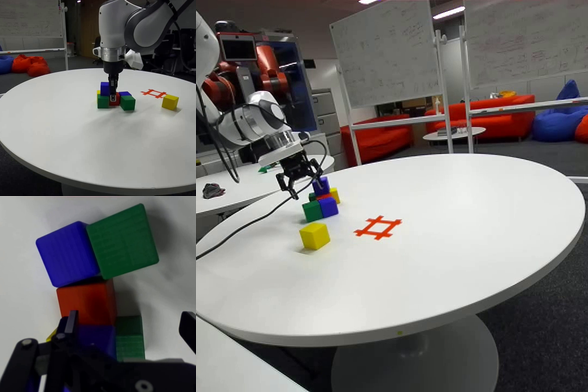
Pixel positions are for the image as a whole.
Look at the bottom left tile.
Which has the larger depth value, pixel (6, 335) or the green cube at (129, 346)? Pixel (6, 335)
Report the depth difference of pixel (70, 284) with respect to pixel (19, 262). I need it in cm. -5.4 centimeters
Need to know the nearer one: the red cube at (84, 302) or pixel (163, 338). The red cube at (84, 302)
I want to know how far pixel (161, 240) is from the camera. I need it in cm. 19.7 centimeters
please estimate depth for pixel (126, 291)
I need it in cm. 21.9 centimeters
